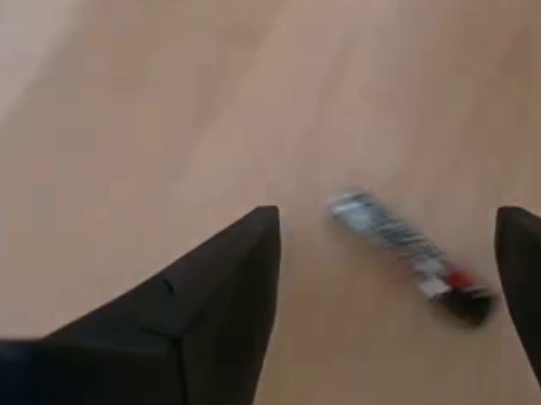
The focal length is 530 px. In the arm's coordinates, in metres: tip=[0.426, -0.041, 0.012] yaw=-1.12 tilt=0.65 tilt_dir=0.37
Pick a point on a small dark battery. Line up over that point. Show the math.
Small dark battery: pixel (451, 289)
Going straight down, the gripper lands at: (388, 242)
Offset right in the image ≈ 0.015 m
Offset up in the image ≈ -0.011 m
Image right, in the arm's axes = (cos(yaw), sin(yaw)) = (cos(-1.12), sin(-1.12)) = (0.436, -0.900)
Image up, in the arm's axes = (-sin(yaw), cos(yaw)) = (0.900, 0.436)
Move = offset right × image right + offset up × image up = 0.015 × (0.436, -0.900) + (-0.011) × (0.900, 0.436) = (-0.003, -0.018) m
Goal = tip + move = (0.426, -0.041) + (-0.003, -0.018) = (0.423, -0.059) m
Length of the move = √((-0.003)² + (-0.018)²) = 0.018 m
Lined up to begin with (within 0.02 m)? 0.018 < 0.02, so yes
